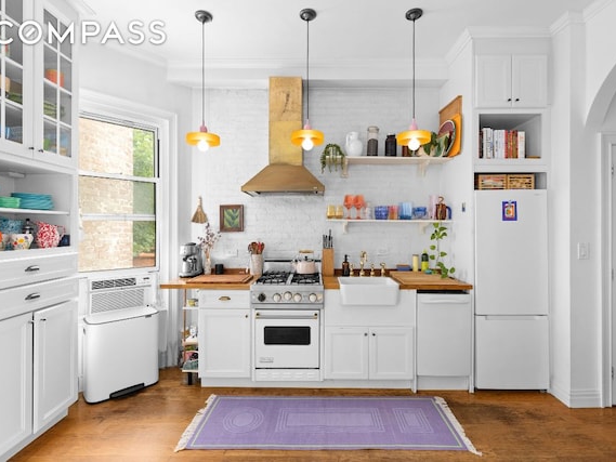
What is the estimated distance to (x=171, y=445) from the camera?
2.43 meters

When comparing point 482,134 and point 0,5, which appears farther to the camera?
point 482,134

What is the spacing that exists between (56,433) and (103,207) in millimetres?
1893

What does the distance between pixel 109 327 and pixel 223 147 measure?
2.11 metres

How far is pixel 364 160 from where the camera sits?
372 centimetres

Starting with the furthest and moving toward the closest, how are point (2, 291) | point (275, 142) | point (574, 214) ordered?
point (275, 142), point (574, 214), point (2, 291)

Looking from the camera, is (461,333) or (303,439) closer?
(303,439)

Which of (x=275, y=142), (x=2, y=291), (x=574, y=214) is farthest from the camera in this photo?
(x=275, y=142)

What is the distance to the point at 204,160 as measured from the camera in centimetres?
402

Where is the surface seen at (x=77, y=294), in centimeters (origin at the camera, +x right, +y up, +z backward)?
(-176, -49, -280)

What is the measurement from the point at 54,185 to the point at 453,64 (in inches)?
145

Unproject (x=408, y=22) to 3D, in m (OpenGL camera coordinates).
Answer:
(0.86, 1.78, -3.04)

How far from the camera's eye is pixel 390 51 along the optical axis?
353cm

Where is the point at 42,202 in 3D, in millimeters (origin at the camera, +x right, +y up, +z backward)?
(-1856, 197, -2575)

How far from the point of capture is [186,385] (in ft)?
10.9

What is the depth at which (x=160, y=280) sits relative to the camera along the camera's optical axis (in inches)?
149

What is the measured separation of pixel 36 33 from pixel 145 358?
258cm

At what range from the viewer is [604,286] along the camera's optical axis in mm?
2868

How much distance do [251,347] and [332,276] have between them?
113 cm

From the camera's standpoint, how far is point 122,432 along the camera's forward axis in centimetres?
259

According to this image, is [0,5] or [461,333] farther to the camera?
[461,333]

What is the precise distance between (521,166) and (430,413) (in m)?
2.24

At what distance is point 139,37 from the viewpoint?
3265mm
